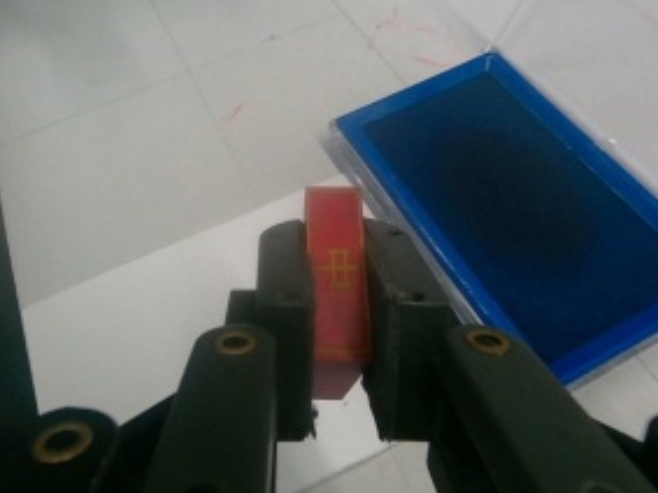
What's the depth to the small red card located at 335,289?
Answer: ~9.0 centimeters
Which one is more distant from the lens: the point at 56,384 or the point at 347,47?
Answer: the point at 347,47
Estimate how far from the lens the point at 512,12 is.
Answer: ~27.1 centimeters
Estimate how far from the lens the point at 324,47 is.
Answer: ~26.3 centimeters
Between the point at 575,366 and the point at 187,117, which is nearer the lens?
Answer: the point at 575,366
